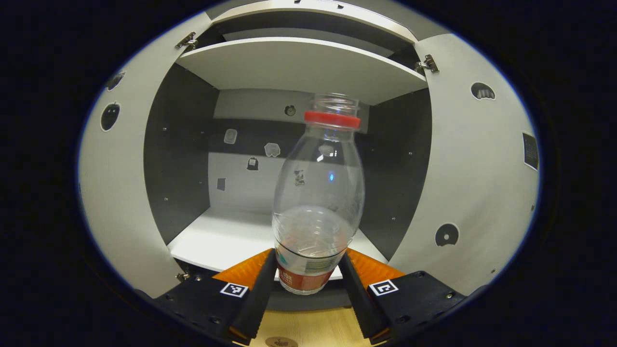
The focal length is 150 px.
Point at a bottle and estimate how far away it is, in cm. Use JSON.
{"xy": [315, 202], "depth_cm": 7.7}
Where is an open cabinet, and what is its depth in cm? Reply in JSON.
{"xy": [299, 62], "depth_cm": 22.9}
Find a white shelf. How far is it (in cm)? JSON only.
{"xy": [226, 238], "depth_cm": 30.7}
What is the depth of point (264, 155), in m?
0.442
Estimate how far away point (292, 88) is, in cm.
38.5
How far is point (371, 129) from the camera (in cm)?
43.2
